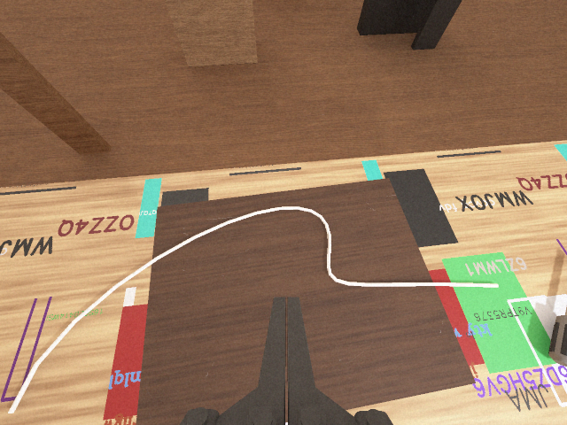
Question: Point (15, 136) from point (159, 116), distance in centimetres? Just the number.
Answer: 89

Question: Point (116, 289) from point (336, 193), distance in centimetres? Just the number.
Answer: 24

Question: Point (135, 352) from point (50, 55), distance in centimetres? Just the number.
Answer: 276

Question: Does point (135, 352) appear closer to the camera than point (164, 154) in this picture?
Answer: Yes

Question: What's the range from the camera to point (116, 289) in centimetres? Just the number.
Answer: 21

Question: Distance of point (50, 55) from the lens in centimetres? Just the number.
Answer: 182

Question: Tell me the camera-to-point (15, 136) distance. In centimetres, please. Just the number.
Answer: 144

